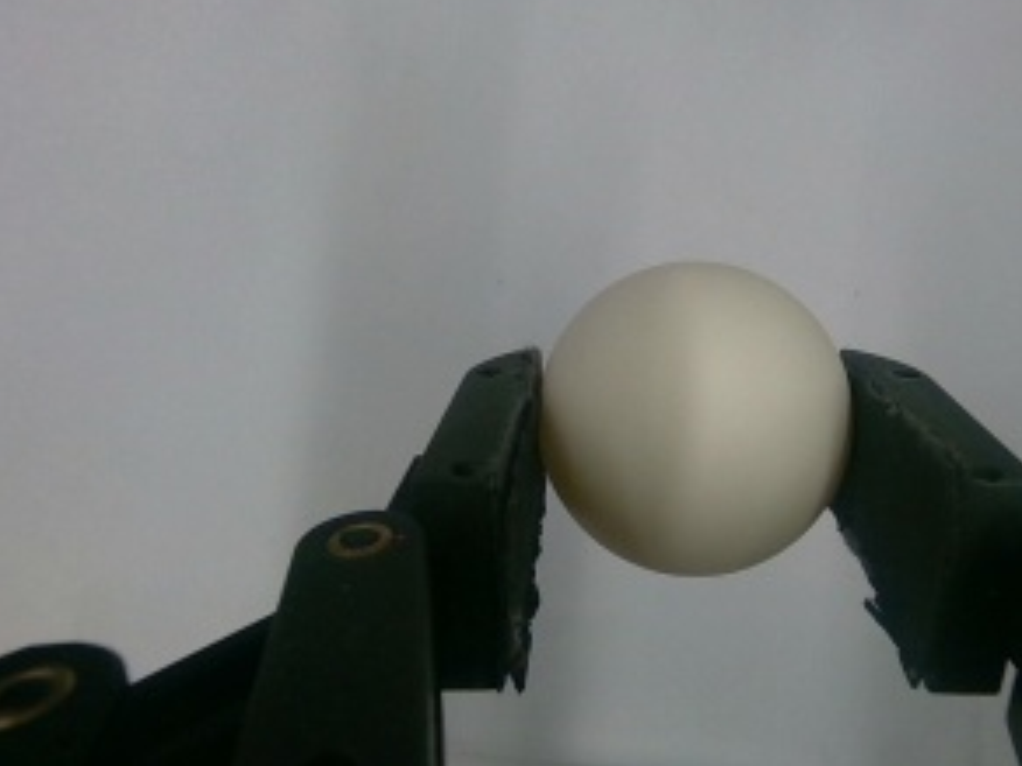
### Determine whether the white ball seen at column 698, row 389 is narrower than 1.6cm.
nope

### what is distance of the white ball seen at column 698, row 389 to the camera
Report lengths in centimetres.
7.7cm

